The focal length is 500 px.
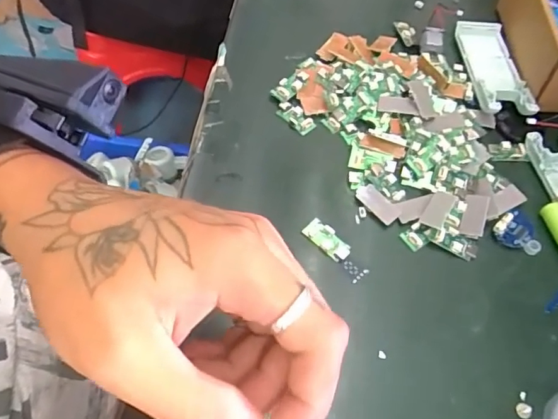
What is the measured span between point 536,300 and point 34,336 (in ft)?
1.305

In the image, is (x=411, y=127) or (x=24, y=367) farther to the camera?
(x=24, y=367)

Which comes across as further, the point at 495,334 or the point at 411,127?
the point at 411,127

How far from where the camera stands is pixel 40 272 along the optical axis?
18.5 centimetres

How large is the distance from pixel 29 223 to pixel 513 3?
0.408 m

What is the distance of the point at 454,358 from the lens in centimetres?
28.6

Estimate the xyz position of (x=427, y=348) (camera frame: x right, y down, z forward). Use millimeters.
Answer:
(86, 80, 288)

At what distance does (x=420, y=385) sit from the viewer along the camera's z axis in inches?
10.92

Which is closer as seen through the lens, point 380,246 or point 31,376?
point 380,246

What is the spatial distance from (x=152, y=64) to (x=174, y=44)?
126mm

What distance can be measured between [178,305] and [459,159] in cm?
24.5

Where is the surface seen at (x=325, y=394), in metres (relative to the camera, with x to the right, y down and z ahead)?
(0.017, 0.066, 0.180)

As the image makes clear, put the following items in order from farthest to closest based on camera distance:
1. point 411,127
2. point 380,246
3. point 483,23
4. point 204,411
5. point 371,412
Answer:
point 483,23
point 411,127
point 380,246
point 371,412
point 204,411

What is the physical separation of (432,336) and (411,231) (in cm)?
6.9

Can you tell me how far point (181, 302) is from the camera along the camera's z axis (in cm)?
17.4

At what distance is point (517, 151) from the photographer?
0.366 m

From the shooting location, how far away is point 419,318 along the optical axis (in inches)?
11.69

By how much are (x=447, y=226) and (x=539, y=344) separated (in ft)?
0.283

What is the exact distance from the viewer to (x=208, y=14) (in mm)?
711

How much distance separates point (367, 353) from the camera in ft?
0.939

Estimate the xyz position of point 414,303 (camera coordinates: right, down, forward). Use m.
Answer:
(0.082, 0.057, 0.302)

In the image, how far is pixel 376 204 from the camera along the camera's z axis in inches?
13.11

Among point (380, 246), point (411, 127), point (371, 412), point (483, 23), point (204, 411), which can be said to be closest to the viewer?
point (204, 411)
